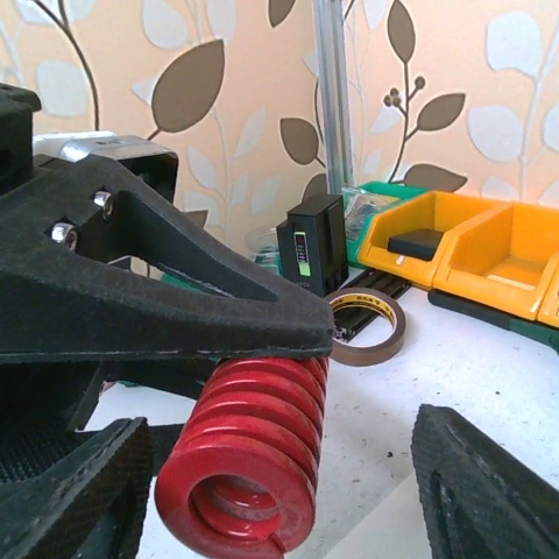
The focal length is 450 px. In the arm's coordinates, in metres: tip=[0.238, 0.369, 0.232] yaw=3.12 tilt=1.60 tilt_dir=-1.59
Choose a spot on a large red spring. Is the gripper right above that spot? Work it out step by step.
Large red spring: pixel (235, 486)
Spot straight below the gripper: (274, 433)
Gap right in the image ≈ -0.008 m
Gap up in the image ≈ -0.011 m
Image right, in the arm's axes = (cos(yaw), sin(yaw)) = (cos(3.12), sin(3.12)) = (-1.000, 0.022)
Image up, in the arm's axes = (-sin(yaw), cos(yaw)) = (-0.022, -1.000)
Move = gap right × image right + gap up × image up = -0.008 × (-1.000, 0.022) + (-0.011) × (-0.022, -1.000) = (0.008, 0.011) m
Target = tip + move = (0.238, 0.369) + (0.008, 0.011) = (0.246, 0.380) m
Distance to move = √(0.008² + 0.011²) = 0.014 m
Lined up (within 0.02 m)? 0.014 < 0.02, so yes
